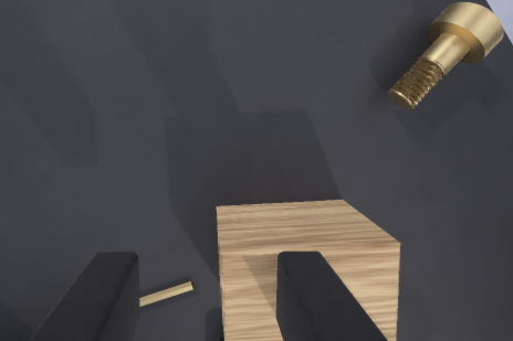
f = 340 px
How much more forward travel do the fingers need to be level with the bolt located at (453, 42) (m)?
0.030m
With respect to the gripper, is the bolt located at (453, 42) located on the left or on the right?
right
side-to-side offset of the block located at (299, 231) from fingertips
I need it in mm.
32mm right
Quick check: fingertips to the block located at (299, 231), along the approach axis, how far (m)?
0.014m
